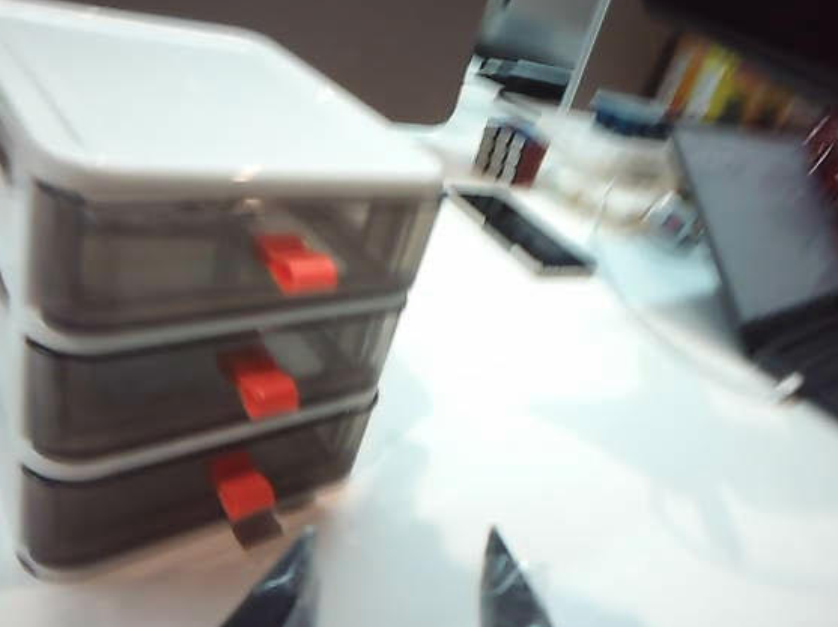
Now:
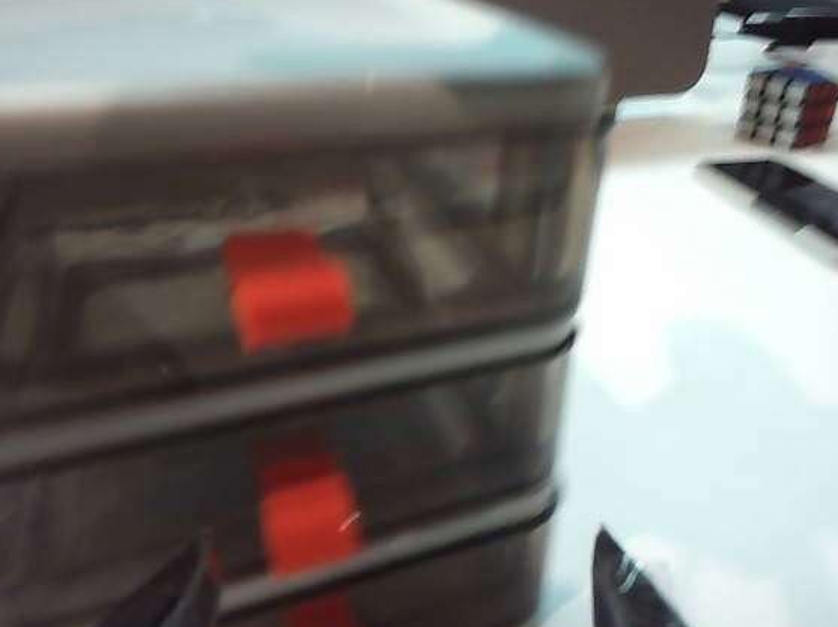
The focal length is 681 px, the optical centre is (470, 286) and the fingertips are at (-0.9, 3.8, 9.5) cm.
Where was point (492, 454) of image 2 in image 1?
[343, 368]
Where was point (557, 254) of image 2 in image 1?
[400, 259]
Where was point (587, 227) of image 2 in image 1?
[421, 249]
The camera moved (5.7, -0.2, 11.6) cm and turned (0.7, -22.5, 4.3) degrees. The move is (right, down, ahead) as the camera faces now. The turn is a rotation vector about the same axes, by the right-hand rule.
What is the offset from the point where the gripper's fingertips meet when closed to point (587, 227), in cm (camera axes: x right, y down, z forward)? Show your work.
In image 1: (421, 249)
Lens distortion: small
With the camera's turn undone = (421, 249) rotated by (-0.7, 22.5, -4.3) degrees = (693, 249)
Parallax in x = 693 - 587 = 106 px
Pixels from centre = 693 - 470 = 223 px
Depth = (focal length * move right - pixels from centre * move ahead) / parallax = (681 * 5.7 - 223 * 11.6) / 106 = (3881.7 - 2586.8) / 106 = 1294.9 / 106 = 12.2 cm
Right of the camera = (x - centre x) * depth / focal length = (587 - 470) * 12.2 / 681 = 2.1 cm
Down from the camera = (y - centre y) * depth / focal length = (227 - 286) * 12.2 / 681 = -1.1 cm
From the fingertips = (right, down, depth) - fingertips = (2.1, -1.1, 12.2) - (-0.9, 3.8, 9.5) = (3.0, -4.9, 2.7) cm
Between the fingers? no
